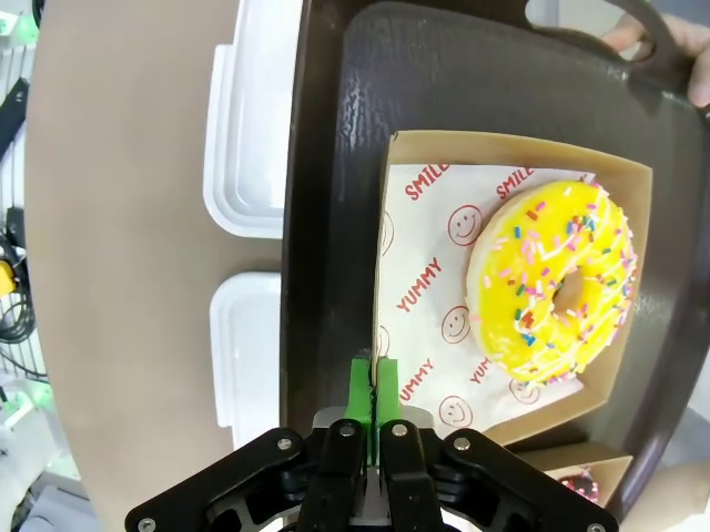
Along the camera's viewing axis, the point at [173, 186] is 37.0 cm out.
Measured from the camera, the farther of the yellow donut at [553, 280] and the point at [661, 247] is the point at [661, 247].
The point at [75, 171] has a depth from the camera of 35.2 cm.
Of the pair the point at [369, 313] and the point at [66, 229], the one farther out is the point at [66, 229].
